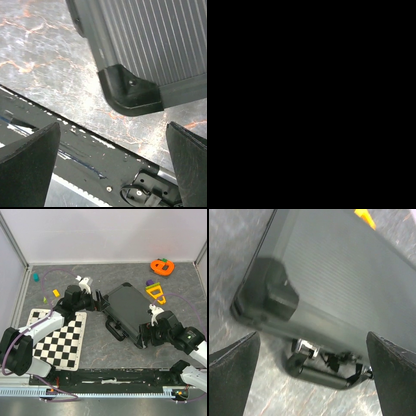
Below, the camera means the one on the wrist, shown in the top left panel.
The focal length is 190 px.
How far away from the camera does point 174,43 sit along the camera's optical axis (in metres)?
0.140

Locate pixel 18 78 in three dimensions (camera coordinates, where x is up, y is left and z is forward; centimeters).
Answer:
(4.4, 14.8, 33.5)

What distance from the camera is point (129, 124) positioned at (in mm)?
284

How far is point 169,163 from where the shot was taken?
0.278 meters

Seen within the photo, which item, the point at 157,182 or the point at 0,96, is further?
the point at 0,96

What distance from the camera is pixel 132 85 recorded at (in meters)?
0.161

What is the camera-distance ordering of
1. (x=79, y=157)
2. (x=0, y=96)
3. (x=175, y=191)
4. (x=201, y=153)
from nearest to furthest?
1. (x=201, y=153)
2. (x=175, y=191)
3. (x=79, y=157)
4. (x=0, y=96)

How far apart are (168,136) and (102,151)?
0.622ft

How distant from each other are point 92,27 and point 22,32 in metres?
0.199

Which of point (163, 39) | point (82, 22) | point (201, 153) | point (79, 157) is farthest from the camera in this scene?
point (79, 157)

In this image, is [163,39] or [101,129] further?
[101,129]

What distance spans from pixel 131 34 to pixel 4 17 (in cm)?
26.1

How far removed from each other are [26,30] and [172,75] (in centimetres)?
25.7

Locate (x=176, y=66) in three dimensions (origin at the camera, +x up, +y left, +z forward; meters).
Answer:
(0.029, -0.057, 0.143)

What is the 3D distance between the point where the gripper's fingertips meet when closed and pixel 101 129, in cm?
15.7

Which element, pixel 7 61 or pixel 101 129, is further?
pixel 7 61

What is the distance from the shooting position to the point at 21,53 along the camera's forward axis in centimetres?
32.0

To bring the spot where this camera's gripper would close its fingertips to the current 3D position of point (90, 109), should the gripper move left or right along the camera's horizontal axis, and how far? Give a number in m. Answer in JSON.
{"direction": "left", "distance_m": 0.028}

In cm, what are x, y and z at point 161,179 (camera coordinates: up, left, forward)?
(-11.9, -9.2, 28.7)

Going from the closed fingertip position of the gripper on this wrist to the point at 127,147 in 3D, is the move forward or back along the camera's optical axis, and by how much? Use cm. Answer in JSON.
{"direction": "forward", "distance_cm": 14.6}

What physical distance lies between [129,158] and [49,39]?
8.91 inches

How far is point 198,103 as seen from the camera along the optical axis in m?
0.242

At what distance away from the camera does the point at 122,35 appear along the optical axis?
152mm

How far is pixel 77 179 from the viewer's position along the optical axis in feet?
1.131

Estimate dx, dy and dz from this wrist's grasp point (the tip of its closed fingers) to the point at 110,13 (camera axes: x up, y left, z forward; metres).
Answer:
(0.090, 0.002, 0.001)

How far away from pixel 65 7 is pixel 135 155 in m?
0.248

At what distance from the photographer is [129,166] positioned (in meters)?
0.302
